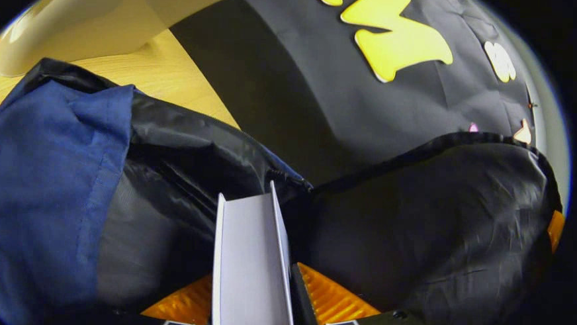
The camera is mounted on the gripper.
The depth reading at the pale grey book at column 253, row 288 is 8.2 centimetres.
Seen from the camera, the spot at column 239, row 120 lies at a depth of 44.0 centimetres.
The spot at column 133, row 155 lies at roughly 12.5 centimetres from the camera.
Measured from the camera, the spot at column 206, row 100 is 34.9 centimetres away.
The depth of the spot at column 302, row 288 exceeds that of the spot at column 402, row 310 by 3.5 centimetres.
